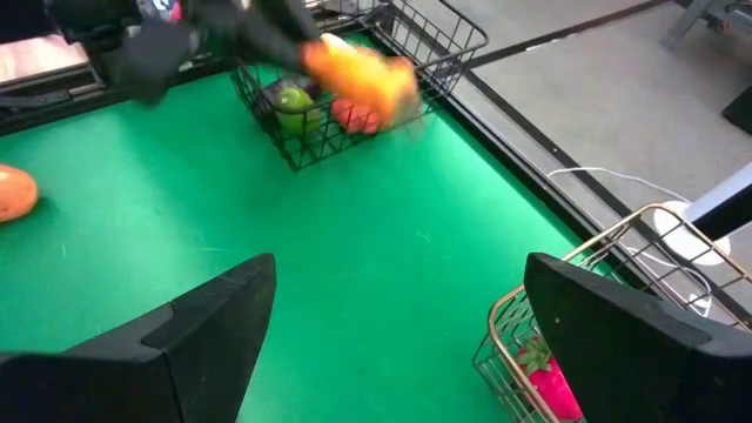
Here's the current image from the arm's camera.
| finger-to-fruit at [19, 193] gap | 44.5 centimetres |
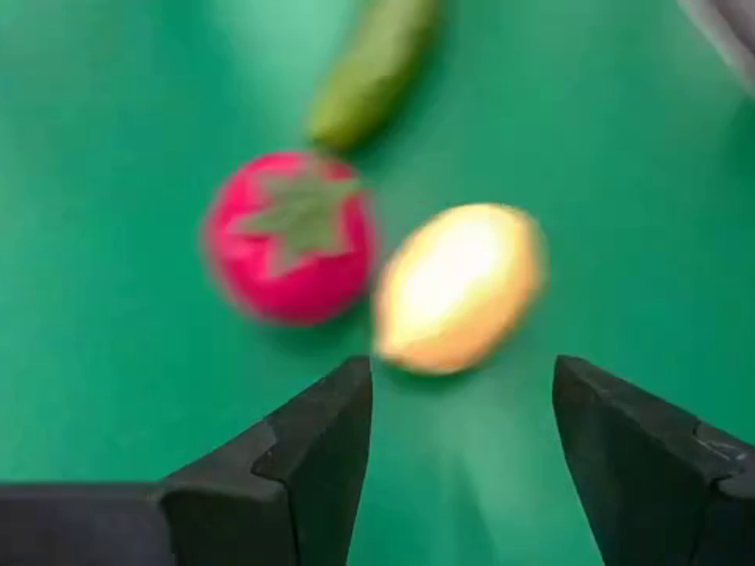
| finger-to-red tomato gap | 10.2 centimetres |
